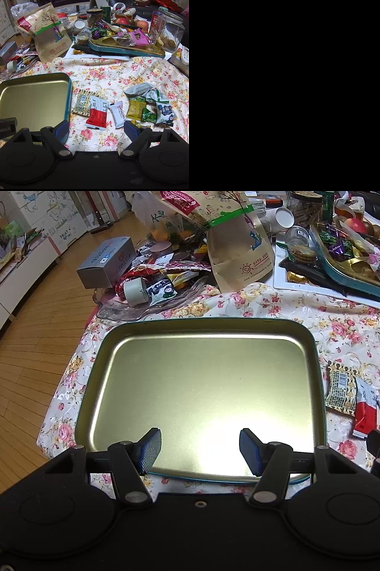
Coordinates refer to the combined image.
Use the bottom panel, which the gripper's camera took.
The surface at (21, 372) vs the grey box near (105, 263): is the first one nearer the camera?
No.

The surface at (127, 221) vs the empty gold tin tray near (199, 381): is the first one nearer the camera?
No.

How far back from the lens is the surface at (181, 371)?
29.8 cm.

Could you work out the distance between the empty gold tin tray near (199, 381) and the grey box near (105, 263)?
29.5 cm.

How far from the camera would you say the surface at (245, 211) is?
29.9 cm.

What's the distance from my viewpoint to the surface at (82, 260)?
140.1 cm.

